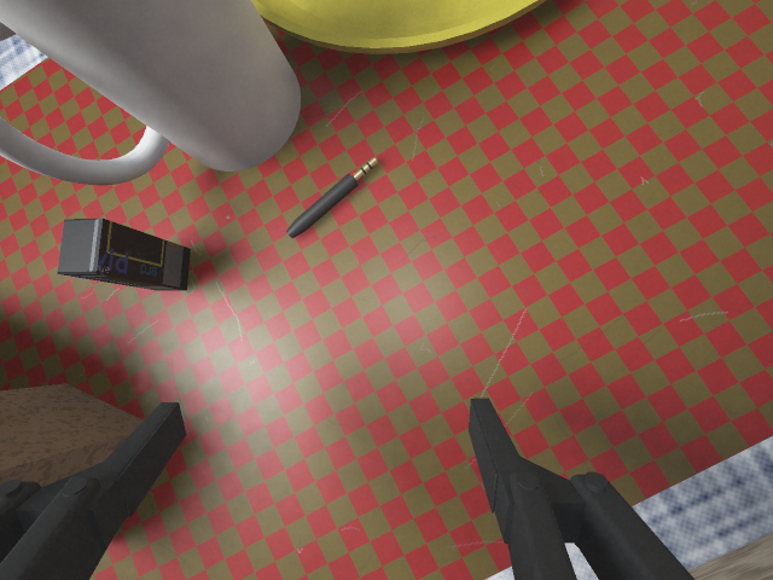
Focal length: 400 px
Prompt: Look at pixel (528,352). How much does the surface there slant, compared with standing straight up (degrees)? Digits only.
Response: 90

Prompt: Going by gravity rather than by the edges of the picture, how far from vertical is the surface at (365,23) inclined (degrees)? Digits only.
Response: 88

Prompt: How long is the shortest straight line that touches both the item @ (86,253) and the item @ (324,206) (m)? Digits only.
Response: 0.051

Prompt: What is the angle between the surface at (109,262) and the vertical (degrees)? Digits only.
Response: 0

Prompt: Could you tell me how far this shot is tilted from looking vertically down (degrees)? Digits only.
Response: 12

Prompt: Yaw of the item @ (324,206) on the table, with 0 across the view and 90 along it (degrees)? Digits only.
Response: 39

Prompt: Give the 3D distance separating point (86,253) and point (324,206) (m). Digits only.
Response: 0.092

